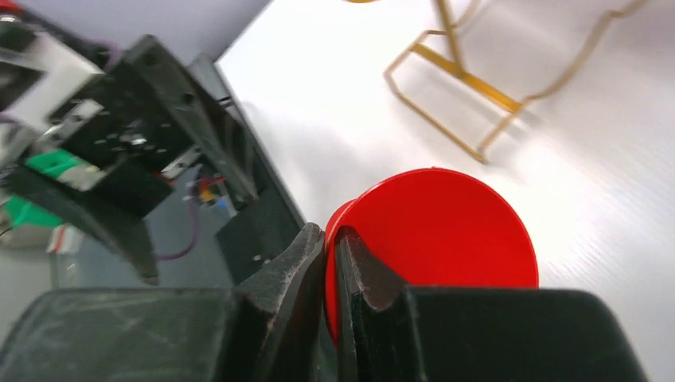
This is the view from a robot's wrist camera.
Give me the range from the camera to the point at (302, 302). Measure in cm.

around 8.5 cm

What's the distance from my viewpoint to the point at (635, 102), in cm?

around 32.4 cm

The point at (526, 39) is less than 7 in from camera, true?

nope

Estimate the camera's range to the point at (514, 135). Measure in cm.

around 37.2 cm

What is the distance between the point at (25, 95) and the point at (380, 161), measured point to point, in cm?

around 34.6 cm

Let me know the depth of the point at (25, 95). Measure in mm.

around 225 mm

